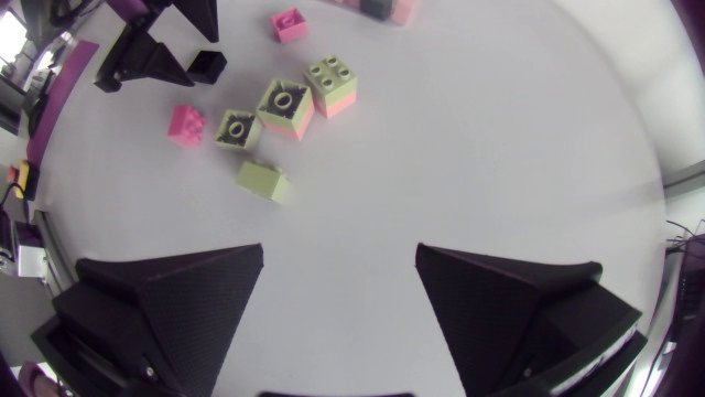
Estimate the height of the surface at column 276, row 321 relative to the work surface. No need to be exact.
Its height is 0 cm.
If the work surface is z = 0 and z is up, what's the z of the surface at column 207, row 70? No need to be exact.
Its height is 2 cm.
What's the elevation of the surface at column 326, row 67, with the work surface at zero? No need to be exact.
It's 4 cm up.
